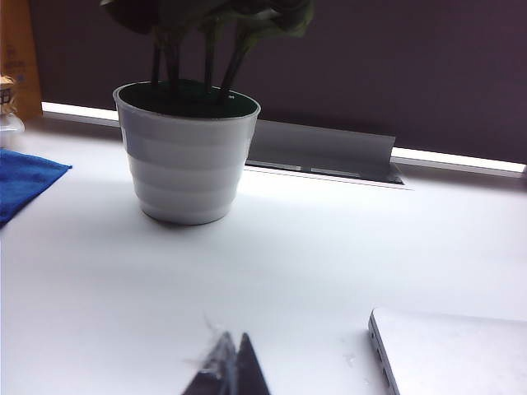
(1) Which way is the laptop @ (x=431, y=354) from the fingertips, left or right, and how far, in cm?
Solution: Right by 13.0 cm.
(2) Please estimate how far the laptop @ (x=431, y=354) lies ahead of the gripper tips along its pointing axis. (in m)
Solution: Approximately 0.129 m.
